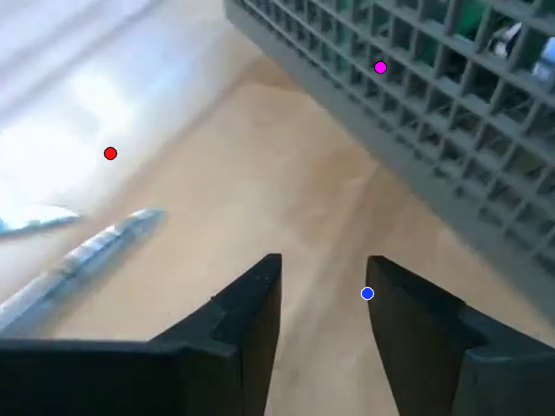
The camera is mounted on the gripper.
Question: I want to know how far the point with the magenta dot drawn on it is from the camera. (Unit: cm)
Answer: Close to 16.7 cm.

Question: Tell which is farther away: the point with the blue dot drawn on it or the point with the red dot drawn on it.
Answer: The point with the red dot drawn on it, it's more distant.

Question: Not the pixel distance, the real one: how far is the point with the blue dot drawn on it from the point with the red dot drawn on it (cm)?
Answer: Around 17.2 cm, point to point.

